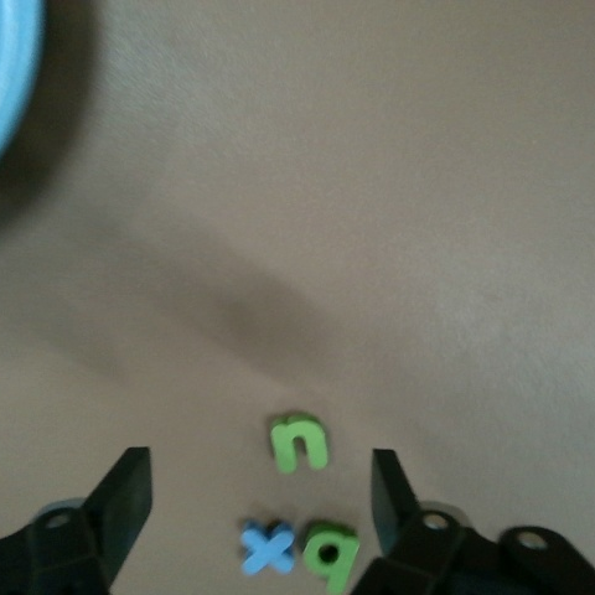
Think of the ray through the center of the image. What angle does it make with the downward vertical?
11°.
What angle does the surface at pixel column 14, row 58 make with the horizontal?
40°.
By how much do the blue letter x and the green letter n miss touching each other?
2.9 cm.
